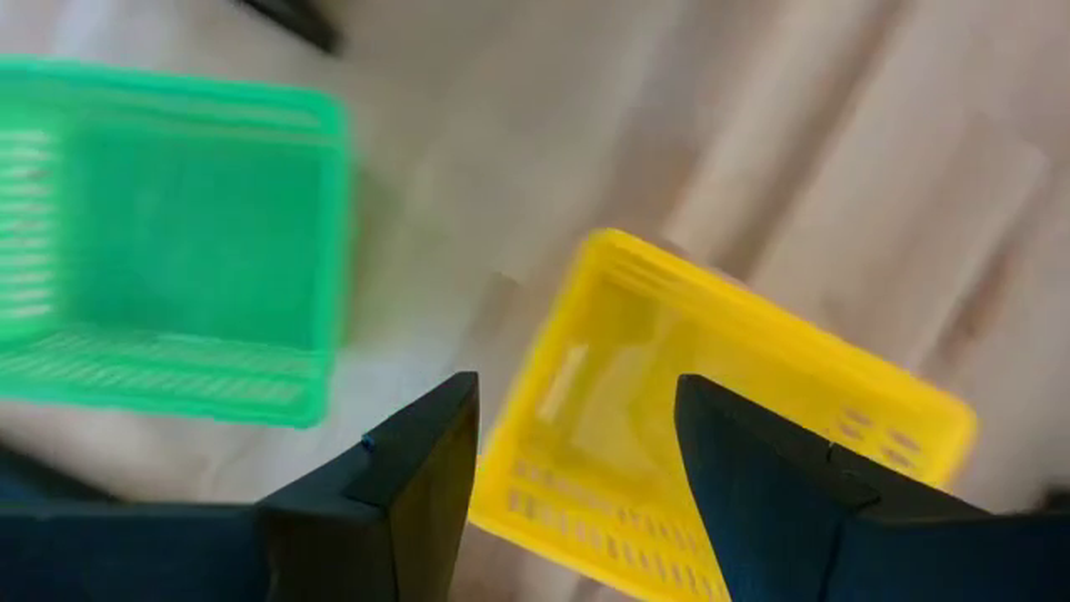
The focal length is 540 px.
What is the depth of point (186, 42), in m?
0.23
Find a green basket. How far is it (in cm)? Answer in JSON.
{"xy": [176, 174], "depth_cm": 23.0}
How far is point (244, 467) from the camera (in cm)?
24.6
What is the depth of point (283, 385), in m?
0.21
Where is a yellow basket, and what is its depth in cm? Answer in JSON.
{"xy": [580, 495], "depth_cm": 23.6}
